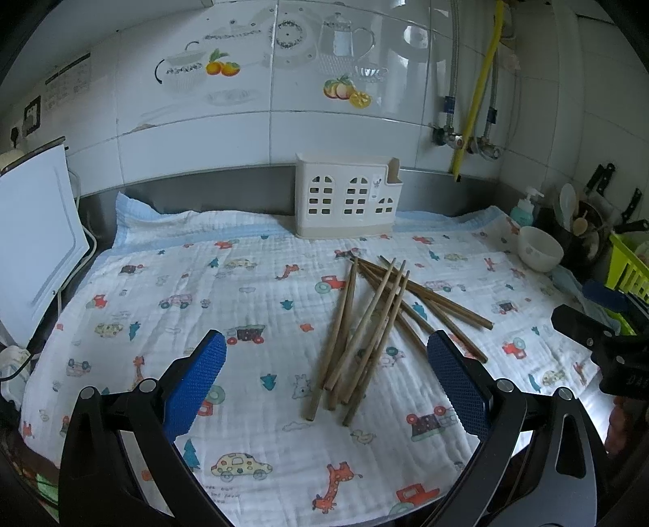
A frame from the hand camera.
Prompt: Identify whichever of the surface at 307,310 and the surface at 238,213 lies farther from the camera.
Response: The surface at 238,213 is deeper.

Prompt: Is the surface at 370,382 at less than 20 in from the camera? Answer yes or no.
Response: yes

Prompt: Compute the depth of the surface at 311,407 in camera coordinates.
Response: The camera is 7.9 in from the surface at 311,407.

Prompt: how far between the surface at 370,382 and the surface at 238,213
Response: 14.8 in

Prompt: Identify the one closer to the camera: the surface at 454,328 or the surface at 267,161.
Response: The surface at 454,328 is closest.

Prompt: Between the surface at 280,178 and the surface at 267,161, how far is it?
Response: About 1.8 in, straight-line.

